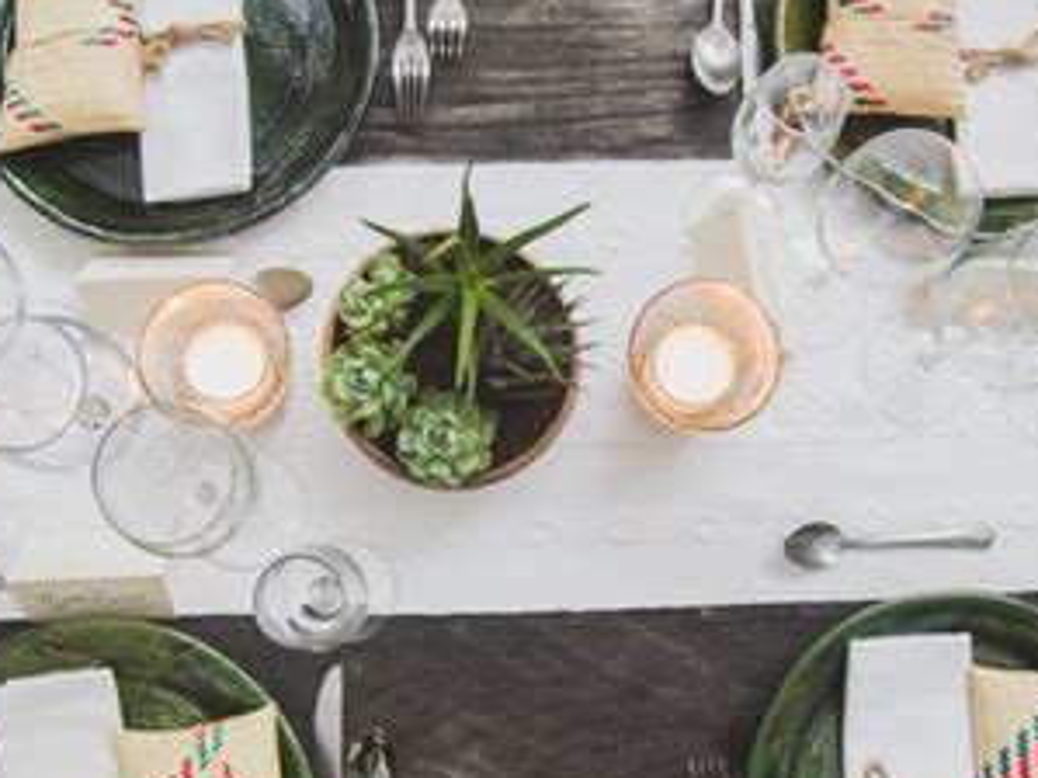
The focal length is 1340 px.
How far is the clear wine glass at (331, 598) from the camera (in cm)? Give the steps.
Edge pixels: (250, 598), (394, 598)
Actual size across the view: about 10.1 cm
Apparent size = 394 - 250 = 144 px
Distance = focal length * actual size / apparent size = 1340 * 10.1 / 144 = 94.0 cm
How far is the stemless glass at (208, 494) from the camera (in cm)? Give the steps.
Edge pixels: (89, 459), (297, 529)
Actual size across the view: about 14.5 cm
Apparent size = sqrt((297 - 89)^2 + (529 - 459)^2) = 219 px
Distance = focal length * actual size / apparent size = 1340 * 14.5 / 219 = 88.7 cm
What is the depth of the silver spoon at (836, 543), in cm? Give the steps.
Edge pixels: (783, 554), (992, 530)
Actual size across the view: about 15.1 cm
Apparent size = sqrt((992 - 783)^2 + (554 - 530)^2) = 210 px
Distance = focal length * actual size / apparent size = 1340 * 15.1 / 210 = 96.4 cm
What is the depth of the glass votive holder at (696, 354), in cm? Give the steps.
Edge pixels: (627, 352), (783, 352)
Actual size across the view: about 10.9 cm
Apparent size = 783 - 627 = 156 px
Distance = focal length * actual size / apparent size = 1340 * 10.9 / 156 = 93.6 cm
